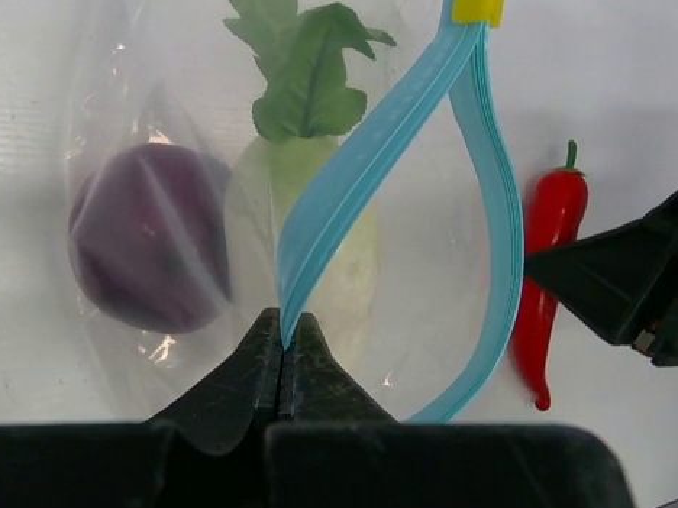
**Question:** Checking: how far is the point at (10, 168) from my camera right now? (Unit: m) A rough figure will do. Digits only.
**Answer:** 0.23

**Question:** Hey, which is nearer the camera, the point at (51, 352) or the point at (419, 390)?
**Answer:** point at (51, 352)

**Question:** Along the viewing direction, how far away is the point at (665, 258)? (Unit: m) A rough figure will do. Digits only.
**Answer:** 0.27

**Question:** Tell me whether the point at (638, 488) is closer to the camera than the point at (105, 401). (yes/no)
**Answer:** No

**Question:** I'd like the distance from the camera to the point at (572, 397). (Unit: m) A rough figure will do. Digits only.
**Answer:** 0.42

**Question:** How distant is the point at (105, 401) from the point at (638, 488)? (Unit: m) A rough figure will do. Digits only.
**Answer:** 0.43

